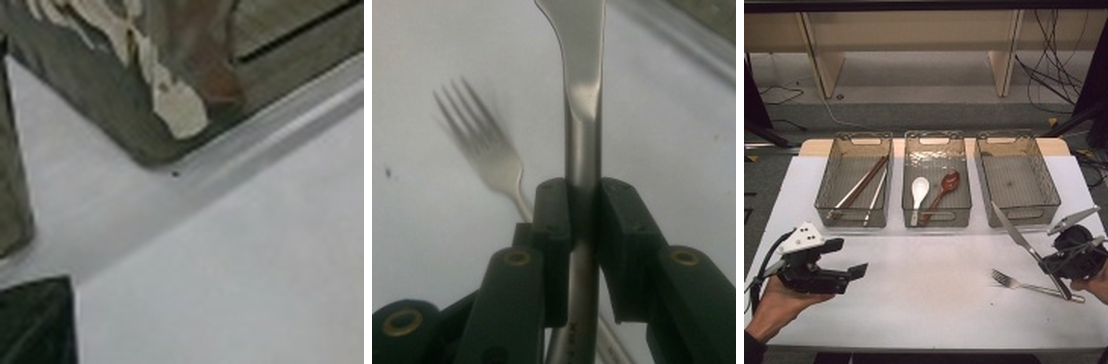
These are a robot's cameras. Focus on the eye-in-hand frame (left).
- Seen from the camera, which is farther off, the spot at (x=50, y=331) or the spot at (x=133, y=193)?
- In this photo, of the spot at (x=50, y=331) and the spot at (x=133, y=193), the more distant one is the spot at (x=133, y=193).
- Please identify which of the spot at (x=144, y=200) and the spot at (x=238, y=362) is nearest the camera.
- Looking at the spot at (x=144, y=200) and the spot at (x=238, y=362), what sits nearer the lens is the spot at (x=238, y=362).
- Need depth of the spot at (x=193, y=264) from the camera.
- The spot at (x=193, y=264) lies at roughly 10.7 inches from the camera.
- Who's closer to the camera, the spot at (x=320, y=294) or the spot at (x=35, y=91)?
- The nearer to the camera, of the spot at (x=320, y=294) and the spot at (x=35, y=91), is the spot at (x=320, y=294).
- Distance from the spot at (x=133, y=193) to the spot at (x=320, y=294)?
- The distance separating the spot at (x=320, y=294) and the spot at (x=133, y=193) is roughly 3.0 inches.
